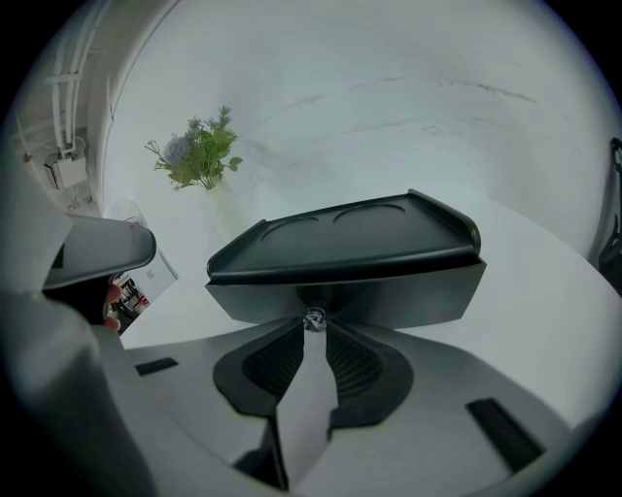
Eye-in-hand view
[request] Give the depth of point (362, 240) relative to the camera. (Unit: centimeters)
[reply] About 11.9 centimeters.
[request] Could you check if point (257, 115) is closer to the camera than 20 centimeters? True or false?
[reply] False.
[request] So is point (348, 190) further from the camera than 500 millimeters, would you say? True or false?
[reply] False.
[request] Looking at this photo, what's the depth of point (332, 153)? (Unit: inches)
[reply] About 11.9 inches.
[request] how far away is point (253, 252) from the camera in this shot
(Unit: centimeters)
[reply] About 14.9 centimeters.
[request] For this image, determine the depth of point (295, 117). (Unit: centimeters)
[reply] About 27.5 centimeters.
